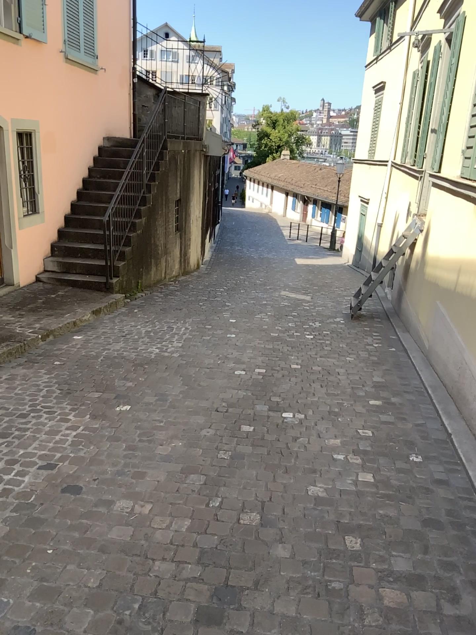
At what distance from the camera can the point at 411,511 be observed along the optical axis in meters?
2.55

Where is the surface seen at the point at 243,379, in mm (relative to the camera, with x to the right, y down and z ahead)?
(33, 534, 4422)

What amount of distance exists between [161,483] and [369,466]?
1.17m

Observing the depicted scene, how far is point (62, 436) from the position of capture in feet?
10.6

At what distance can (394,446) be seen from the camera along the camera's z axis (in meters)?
3.26

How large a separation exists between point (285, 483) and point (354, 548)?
587mm

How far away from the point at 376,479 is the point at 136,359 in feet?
8.73

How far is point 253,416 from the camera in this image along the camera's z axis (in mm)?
3639

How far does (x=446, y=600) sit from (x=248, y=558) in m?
0.76

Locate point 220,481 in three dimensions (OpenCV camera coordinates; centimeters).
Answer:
(-10, 87, 276)

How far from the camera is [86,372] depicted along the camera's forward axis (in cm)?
446

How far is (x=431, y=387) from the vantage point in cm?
437

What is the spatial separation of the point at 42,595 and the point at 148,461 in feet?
3.52

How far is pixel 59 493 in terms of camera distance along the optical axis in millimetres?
2594

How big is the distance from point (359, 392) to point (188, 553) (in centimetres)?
238

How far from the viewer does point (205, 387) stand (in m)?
4.21

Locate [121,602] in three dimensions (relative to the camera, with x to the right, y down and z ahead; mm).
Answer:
(-421, 1028, 1894)

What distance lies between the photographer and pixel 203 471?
2.86 meters
